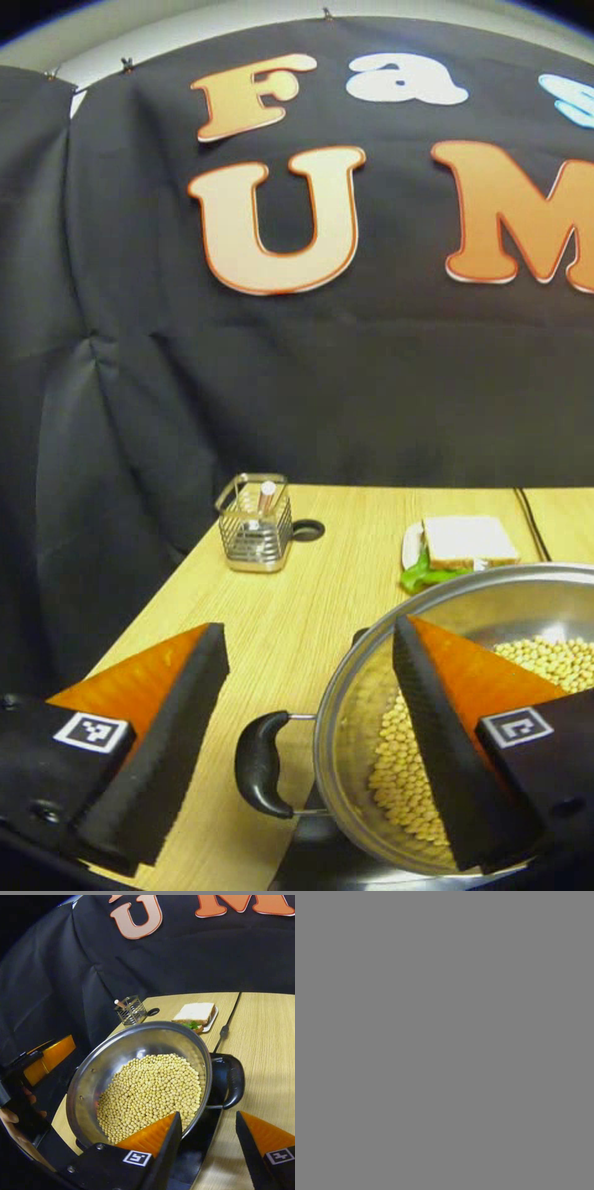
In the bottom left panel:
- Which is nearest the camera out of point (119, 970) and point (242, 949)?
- point (242, 949)
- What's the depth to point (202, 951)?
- approximately 17.3 in
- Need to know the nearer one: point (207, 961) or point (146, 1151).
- point (146, 1151)
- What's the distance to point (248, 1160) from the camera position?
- approximately 2.4 in
